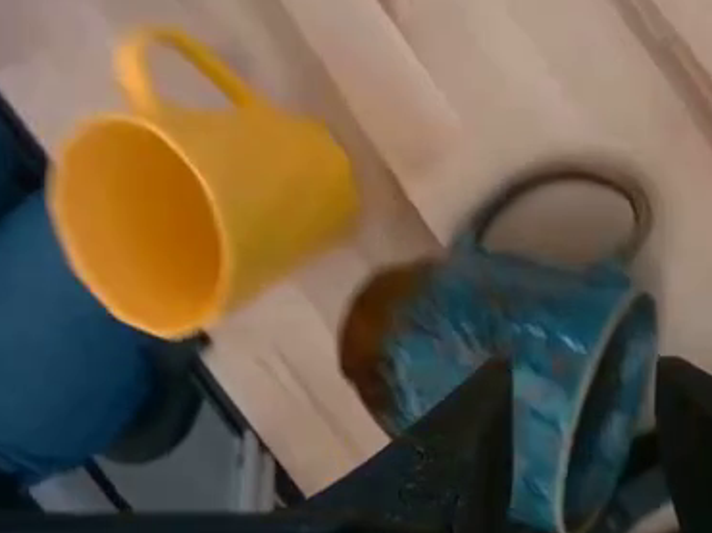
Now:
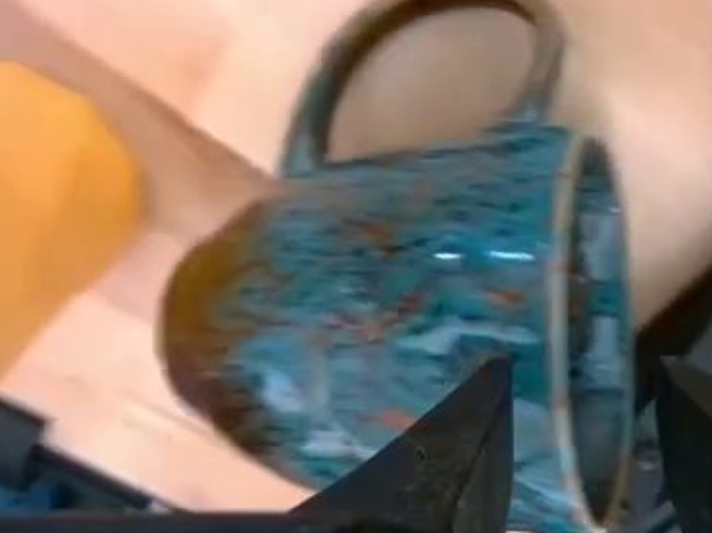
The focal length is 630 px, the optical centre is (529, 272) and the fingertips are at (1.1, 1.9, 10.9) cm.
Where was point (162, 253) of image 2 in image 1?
[347, 265]
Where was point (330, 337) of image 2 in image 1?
[458, 353]
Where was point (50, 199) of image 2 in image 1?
[313, 212]
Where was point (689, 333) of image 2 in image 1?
[648, 460]
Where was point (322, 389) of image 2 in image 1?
[434, 382]
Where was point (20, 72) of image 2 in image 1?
[315, 127]
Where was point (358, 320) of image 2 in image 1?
[473, 347]
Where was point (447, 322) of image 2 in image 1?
[522, 366]
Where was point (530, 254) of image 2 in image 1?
[584, 349]
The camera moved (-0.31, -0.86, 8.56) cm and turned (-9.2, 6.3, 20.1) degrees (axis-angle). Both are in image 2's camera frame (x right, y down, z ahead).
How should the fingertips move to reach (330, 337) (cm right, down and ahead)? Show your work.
Match in image 1: (458, 353)
Lens distortion: small
Corrected for the turn = (458, 353) rotated by (9.2, -6.3, -20.1) degrees = (404, 286)
Disparity in x = 404 - 330 = 74 px
Pixels from centre = 404 - 529 = -125 px
Depth = (focal length * move right - pixels from centre * move ahead) / disparity = (630 * (-0.31) - (-125) * 8.56) / 74 = (-195.3 - (-1070)) / 74 = 874.7 / 74 = 11.8 cm
Right of the camera = (x - centre x) * depth / focal length = (330 - 529) * 11.8 / 630 = -3.7 cm
Down from the camera = (y - centre y) * depth / focal length = (337 - 272) * 11.8 / 630 = 1.2 cm
Offset = (right, down, depth) - fingertips = (-3.7, 1.2, 11.8) - (1.1, 1.9, 10.9) = (-4.8, -0.7, 0.9) cm
Is that point where the fingertips would close? maybe
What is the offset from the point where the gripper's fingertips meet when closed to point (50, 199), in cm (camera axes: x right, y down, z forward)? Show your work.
Match in image 1: (313, 212)
Lens distortion: small
Corrected for the turn = (313, 212) rotated by (9.2, -6.3, -20.1) degrees = (202, 201)
Disparity in x = 202 - 50 = 152 px
Pixels from centre = 202 - 529 = -327 px
Depth = (focal length * move right - pixels from centre * move ahead) / disparity = (630 * (-0.31) - (-327) * 8.56) / 152 = (-195.3 - (-2799.12)) / 152 = 2603.82 / 152 = 17.1 cm
Right of the camera ≈ -13.2 cm
Down from the camera ≈ -2.0 cm
Offset = (right, down, depth) - fingertips = (-13.2, -2.0, 17.1) - (1.1, 1.9, 10.9) = (-14.3, -3.9, 6.2) cm
Is that point where the fingertips would close? no
